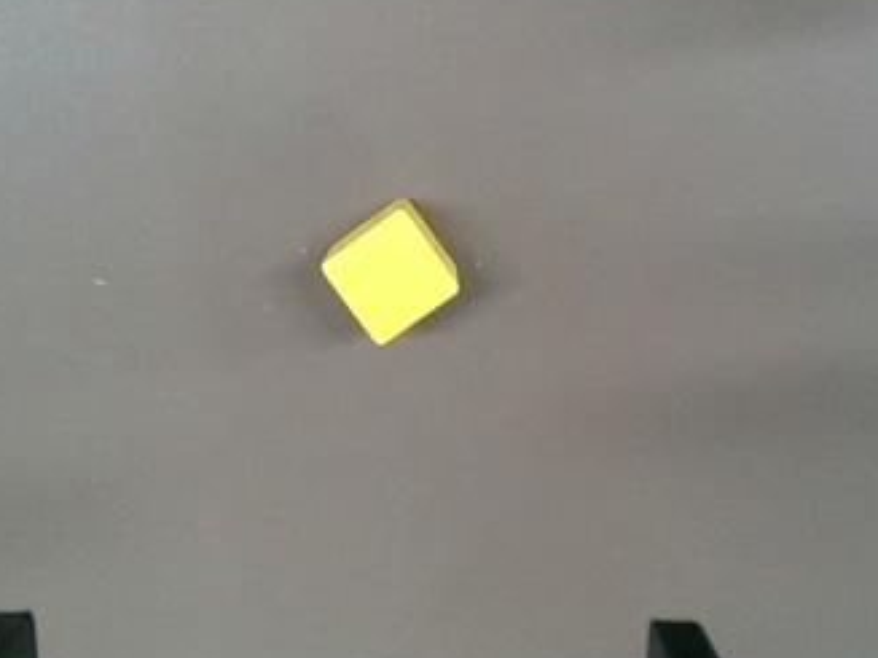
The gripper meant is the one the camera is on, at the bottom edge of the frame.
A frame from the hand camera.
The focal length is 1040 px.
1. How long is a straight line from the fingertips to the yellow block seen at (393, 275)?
About 13.0 in.
